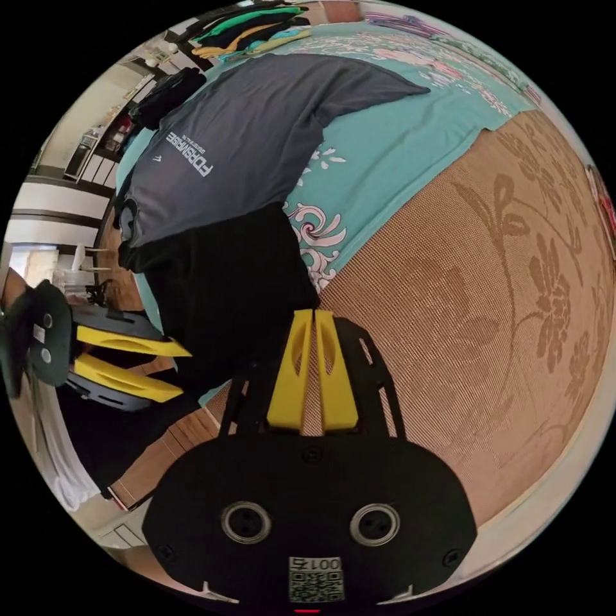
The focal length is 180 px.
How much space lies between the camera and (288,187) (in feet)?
0.73

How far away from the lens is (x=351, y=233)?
214mm

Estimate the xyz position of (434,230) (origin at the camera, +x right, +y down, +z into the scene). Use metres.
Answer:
(0.165, -0.111, 0.188)

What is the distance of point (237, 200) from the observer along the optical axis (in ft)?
0.78

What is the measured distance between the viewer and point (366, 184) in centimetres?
19.8

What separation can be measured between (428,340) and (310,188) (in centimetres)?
26.0

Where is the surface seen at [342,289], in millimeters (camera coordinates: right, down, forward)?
(42, -32, 223)

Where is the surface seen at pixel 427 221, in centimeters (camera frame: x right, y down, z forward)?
(15.6, -12.4, 19.0)

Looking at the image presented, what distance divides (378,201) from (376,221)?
28 mm

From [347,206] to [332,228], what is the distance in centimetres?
3.7

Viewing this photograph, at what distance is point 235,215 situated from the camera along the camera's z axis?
0.24 metres

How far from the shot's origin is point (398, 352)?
0.21 m

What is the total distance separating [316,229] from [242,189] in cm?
14.4

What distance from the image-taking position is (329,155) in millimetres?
205

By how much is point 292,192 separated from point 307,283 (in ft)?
0.45

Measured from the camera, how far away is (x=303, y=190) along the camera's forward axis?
0.22m

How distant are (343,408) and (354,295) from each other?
17.3 cm

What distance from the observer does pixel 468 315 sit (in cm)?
18.7
